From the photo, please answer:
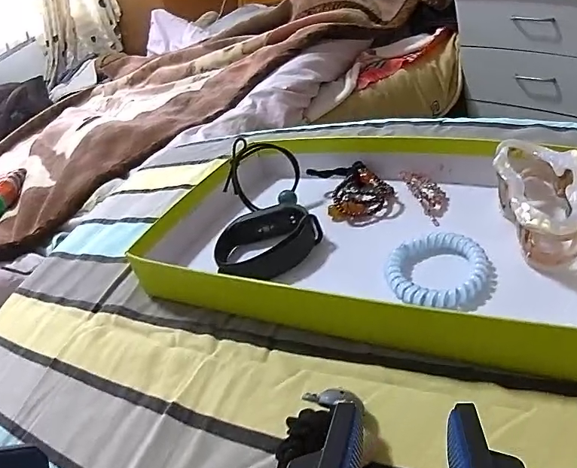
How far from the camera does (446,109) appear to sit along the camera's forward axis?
1046 mm

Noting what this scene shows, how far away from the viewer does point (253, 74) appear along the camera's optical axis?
0.95m

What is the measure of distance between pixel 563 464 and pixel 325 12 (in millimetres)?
1135

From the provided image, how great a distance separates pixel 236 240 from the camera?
302mm

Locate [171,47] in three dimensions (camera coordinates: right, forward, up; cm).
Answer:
(-54.7, 189.2, 82.2)

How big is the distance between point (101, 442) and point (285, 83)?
28.87 inches

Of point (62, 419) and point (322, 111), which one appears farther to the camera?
point (322, 111)

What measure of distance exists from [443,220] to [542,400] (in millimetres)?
136

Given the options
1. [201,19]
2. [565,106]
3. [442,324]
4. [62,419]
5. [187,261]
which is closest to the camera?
[442,324]

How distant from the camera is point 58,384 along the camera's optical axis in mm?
257

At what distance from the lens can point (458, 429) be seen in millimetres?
96

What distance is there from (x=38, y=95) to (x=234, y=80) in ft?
6.23

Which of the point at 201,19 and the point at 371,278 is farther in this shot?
the point at 201,19

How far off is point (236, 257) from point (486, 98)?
0.94 m

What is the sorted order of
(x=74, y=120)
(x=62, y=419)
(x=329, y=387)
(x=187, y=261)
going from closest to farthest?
1. (x=329, y=387)
2. (x=62, y=419)
3. (x=187, y=261)
4. (x=74, y=120)

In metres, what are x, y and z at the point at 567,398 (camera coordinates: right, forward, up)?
(0.107, 0.148, -0.063)

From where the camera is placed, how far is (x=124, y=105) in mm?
1222

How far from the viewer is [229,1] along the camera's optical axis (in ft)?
7.14

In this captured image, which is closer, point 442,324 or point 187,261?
point 442,324

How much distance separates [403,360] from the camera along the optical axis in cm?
19.3

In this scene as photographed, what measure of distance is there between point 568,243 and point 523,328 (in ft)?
0.22

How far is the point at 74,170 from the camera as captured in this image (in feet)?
2.56

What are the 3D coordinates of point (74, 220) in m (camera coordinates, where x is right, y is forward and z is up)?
(-0.326, 0.651, 0.030)
